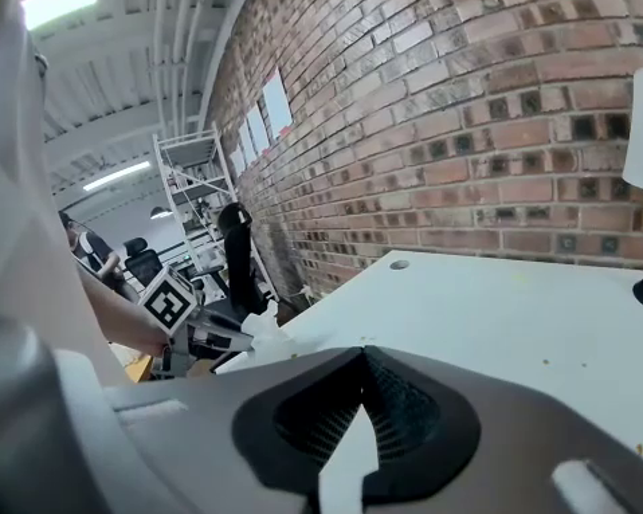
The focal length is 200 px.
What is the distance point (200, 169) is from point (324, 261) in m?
2.41

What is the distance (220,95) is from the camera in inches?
58.83

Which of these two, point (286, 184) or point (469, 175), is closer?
point (469, 175)

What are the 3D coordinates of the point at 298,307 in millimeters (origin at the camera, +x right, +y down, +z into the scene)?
(-221, 479, 1911)

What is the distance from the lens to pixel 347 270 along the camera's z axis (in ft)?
3.19

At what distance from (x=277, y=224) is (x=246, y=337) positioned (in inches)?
47.10

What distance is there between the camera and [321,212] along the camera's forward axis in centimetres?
94.1

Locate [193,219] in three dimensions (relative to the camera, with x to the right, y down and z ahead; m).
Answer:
(-1.341, -0.374, 2.001)

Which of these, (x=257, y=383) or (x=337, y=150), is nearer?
(x=257, y=383)

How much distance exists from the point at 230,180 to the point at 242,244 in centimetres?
110.6

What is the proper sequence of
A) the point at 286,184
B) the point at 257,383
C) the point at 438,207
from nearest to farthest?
1. the point at 257,383
2. the point at 438,207
3. the point at 286,184

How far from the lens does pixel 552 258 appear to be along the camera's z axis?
0.896ft

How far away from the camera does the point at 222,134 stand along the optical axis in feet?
5.91

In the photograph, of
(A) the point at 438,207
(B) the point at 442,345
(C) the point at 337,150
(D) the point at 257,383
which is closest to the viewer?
(D) the point at 257,383

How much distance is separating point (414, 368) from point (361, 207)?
694mm

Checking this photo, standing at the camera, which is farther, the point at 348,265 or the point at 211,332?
the point at 348,265

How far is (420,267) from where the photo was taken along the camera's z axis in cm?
49.3

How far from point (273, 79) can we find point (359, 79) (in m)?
0.59

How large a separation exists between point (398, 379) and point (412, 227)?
0.58 metres

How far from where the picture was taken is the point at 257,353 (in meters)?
0.33

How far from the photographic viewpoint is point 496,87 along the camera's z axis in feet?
0.78

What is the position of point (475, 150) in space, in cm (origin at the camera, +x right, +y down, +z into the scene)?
(33.7, -24.1, 33.5)

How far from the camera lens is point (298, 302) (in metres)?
1.84
